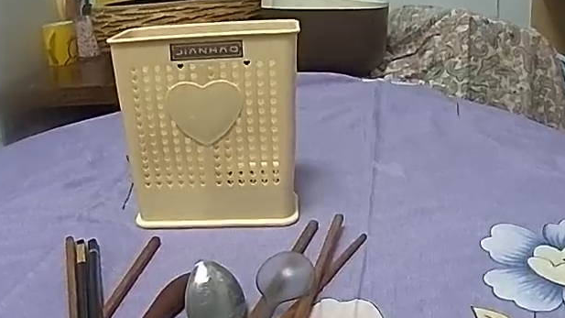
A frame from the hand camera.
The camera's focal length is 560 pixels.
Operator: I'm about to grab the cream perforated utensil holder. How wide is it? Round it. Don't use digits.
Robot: Thirteen centimetres
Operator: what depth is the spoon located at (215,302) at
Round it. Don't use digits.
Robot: Thirty-two centimetres
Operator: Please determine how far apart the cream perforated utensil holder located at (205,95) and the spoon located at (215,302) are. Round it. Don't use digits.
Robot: Sixteen centimetres
